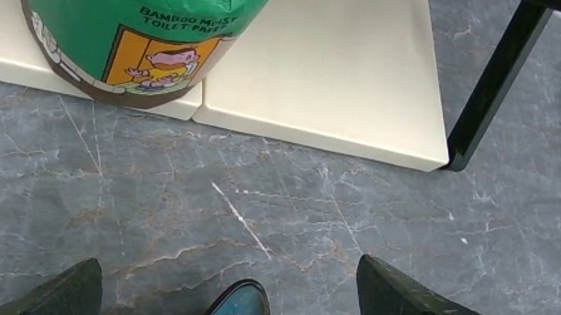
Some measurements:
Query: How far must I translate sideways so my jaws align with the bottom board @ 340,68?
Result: 8.6 cm right
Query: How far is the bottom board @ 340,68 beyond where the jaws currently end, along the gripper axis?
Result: about 25.0 cm
